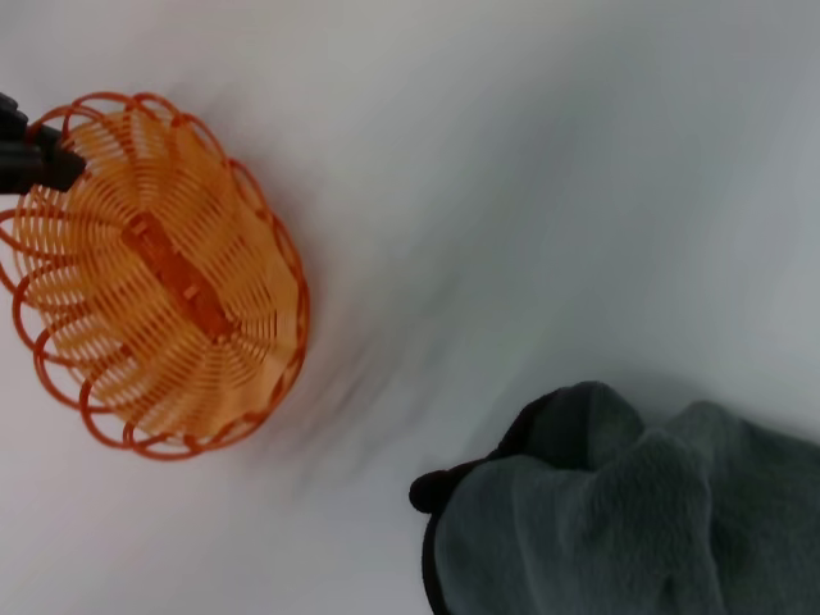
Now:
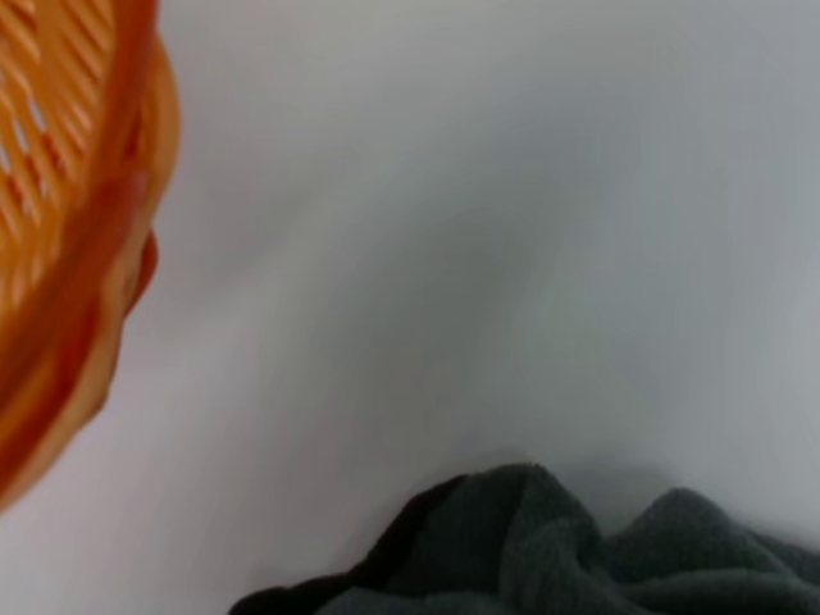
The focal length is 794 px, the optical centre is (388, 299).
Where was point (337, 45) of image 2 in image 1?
[435, 99]
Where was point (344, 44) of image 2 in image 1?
[440, 97]
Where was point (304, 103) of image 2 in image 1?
[415, 144]
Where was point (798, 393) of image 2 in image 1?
[787, 326]
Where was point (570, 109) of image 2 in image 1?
[609, 129]
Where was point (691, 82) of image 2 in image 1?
[702, 100]
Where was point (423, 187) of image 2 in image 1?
[504, 198]
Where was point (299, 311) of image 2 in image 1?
[424, 292]
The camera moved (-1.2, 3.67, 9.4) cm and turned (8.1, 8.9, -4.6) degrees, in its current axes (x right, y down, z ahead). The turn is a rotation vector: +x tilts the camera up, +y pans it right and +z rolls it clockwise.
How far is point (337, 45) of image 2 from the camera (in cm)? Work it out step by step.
Match in image 1: (435, 99)
Lens distortion: small
With the camera's turn undone = (435, 99) rotated by (-8.1, -8.9, 4.6) degrees = (323, 214)
Disparity in y = 214 - 45 = 169 px
Pixels from centre = 214 - 299 = -85 px
Depth = (focal length * move down - pixels from centre * move ahead) / disparity = (794 * 3.67 - (-85) * 9.4) / 169 = (2913.98 - (-799)) / 169 = 3712.98 / 169 = 22.0 cm
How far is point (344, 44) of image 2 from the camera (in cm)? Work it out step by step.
Match in image 1: (440, 97)
Lens distortion: small
With the camera's turn undone = (440, 97) rotated by (-8.1, -8.9, 4.6) degrees = (328, 213)
Disparity in y = 213 - 44 = 169 px
Pixels from centre = 213 - 299 = -86 px
Depth = (focal length * move down - pixels from centre * move ahead) / disparity = (794 * 3.67 - (-86) * 9.4) / 169 = (2913.98 - (-808.4)) / 169 = 3722.38 / 169 = 22.0 cm
